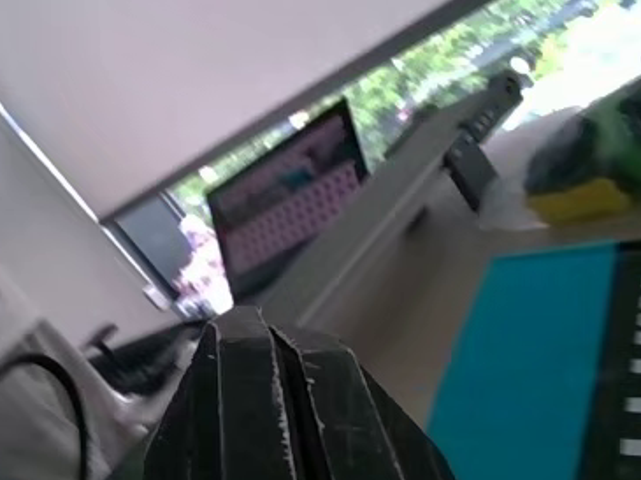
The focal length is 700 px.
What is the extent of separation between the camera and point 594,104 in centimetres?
46.3

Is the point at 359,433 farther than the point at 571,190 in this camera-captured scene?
No

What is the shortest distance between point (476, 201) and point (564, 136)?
110 millimetres

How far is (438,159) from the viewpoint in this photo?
0.617 meters

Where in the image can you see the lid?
[543,394]

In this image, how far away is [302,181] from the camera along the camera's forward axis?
4.187 feet

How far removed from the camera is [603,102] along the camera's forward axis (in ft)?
1.500

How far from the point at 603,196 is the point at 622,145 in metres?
0.033

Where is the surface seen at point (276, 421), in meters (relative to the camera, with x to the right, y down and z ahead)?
(-0.004, 0.018, 0.068)

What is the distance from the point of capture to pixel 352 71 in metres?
1.198

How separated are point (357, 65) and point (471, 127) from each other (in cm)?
55.4

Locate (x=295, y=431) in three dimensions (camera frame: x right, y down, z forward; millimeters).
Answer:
(-3, 20, 71)

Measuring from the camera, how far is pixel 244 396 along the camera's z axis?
0.233 feet

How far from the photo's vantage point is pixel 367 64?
117.3 centimetres

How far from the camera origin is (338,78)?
1220 millimetres
